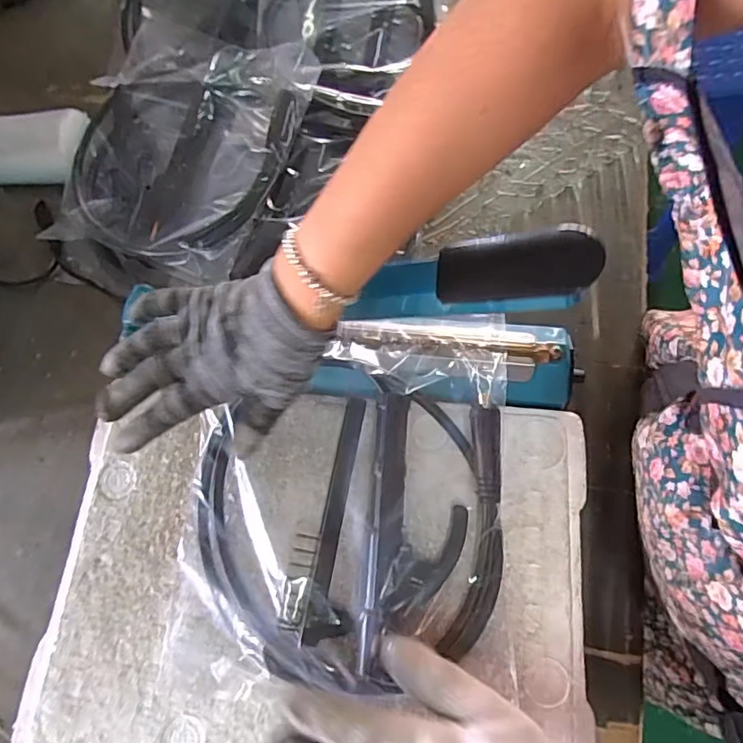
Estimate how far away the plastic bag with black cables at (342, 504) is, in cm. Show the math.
Edge pixels: (352, 321), (354, 694)
Physical size ≈ 28.7 cm
Size in pixels = √((354 - 352)² + (694 - 321)²) = 373 px
Focal length ≈ 530 px
Distance from the camera = focal length · physical size / size in pixels = 530 · 28.7 / 373 = 40.8 cm
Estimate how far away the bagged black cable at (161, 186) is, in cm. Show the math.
Edge pixels: (236, 47), (110, 291)
Physical size ≈ 30.5 cm
Size in pixels = √((236 - 110)² + (291 - 47)²) = 275 px
Distance from the camera = focal length · physical size / size in pixels = 530 · 30.5 / 275 = 58.8 cm
